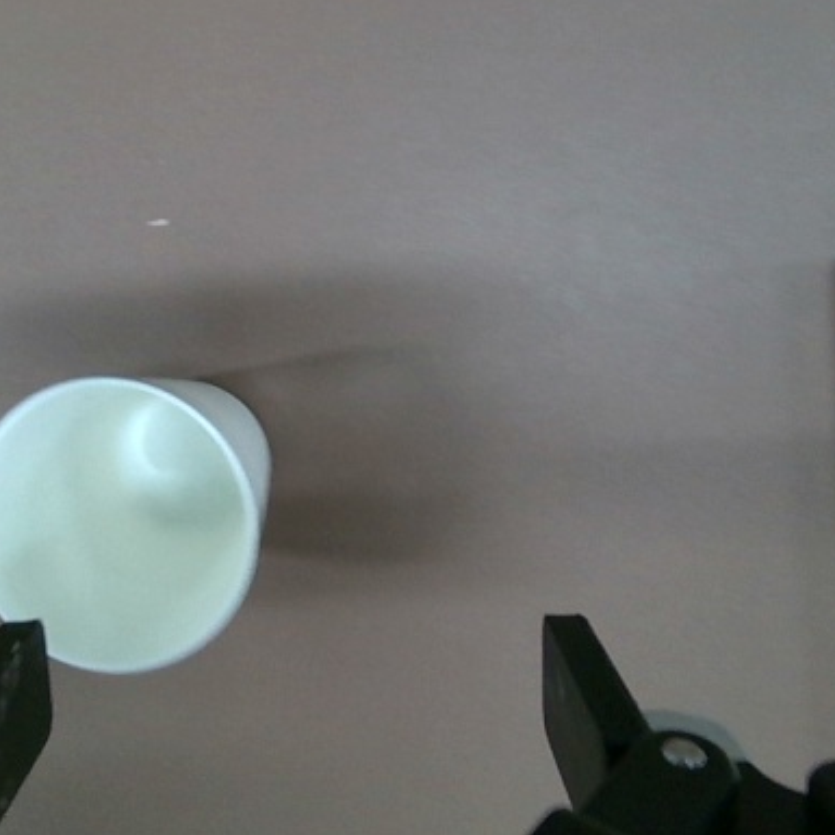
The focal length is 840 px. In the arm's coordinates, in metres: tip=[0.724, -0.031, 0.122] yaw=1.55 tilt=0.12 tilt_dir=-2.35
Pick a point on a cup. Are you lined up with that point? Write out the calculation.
Cup: at (116, 495)
Where the gripper would land: (348, 489)
Error right in the picture ≈ -0.079 m
Error up in the picture ≈ -0.001 m
Picture right, in the arm's axes = (cos(yaw), sin(yaw)) = (cos(1.55), sin(1.55)) = (0.021, 1.000)
Picture up, in the arm's axes = (-sin(yaw), cos(yaw)) = (-1.000, 0.021)
Move = error right × picture right + error up × picture up = -0.079 × (0.021, 1.000) + (-0.001) × (-1.000, 0.021) = (-0.001, -0.079) m
Goal = tip + move = (0.724, -0.031) + (-0.001, -0.079) = (0.723, -0.110) m
Length of the move = √((-0.001)² + (-0.079)²) = 0.079 m
Lined up (within 0.02 m)? 0.079 ≥ 0.02, so no
